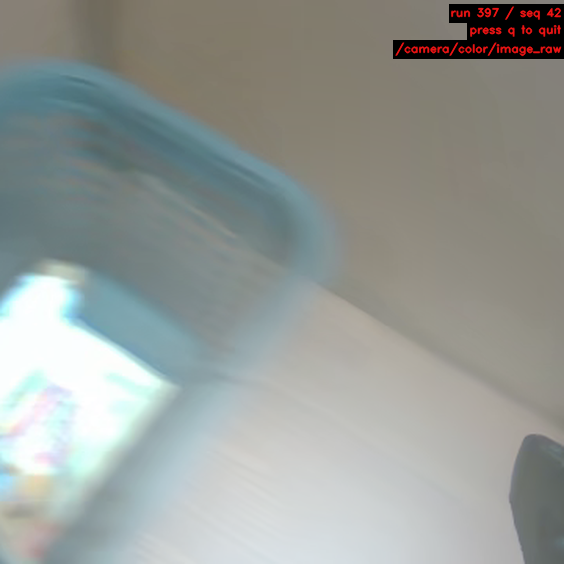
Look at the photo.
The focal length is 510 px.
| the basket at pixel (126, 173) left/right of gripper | Left. |
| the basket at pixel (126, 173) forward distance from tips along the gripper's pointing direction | 38 cm. |
